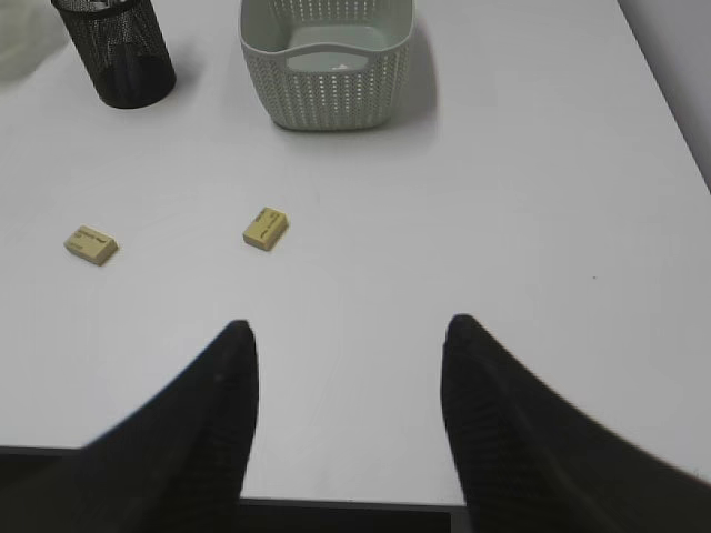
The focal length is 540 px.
In real life, the yellow eraser near (x=270, y=224) is about 3.3 cm long.
Width-wise, the yellow eraser near (x=270, y=224) comes in at 2.3 cm.
